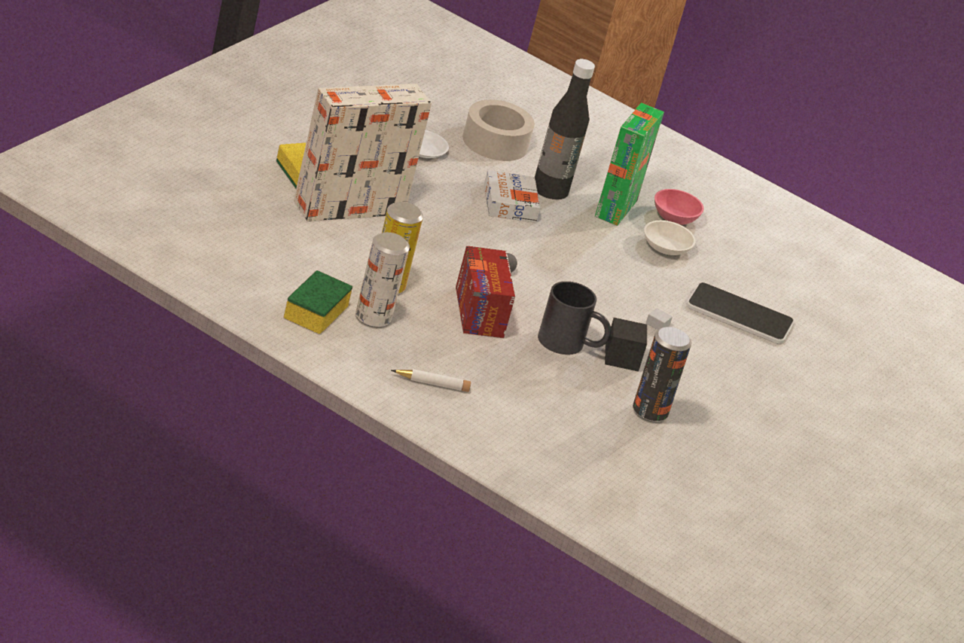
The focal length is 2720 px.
In this image, the depth of the phone near (740,312) is roughly four hundred twelve centimetres.
The range offset of pixel (4,41) beyond the bottle near (565,136) is one hundred forty-three centimetres.
In camera coordinates, the mug near (570,319) has a depth of three hundred ninety centimetres.
The can near (662,374) has a depth from the camera of three hundred seventy-nine centimetres.
The camera is separated from pixel (626,586) by three hundred fifty-seven centimetres.
The distance between the lens and pixel (607,174) is four hundred twenty-two centimetres.
Measured from the camera, pixel (356,138) is four hundred two centimetres away.
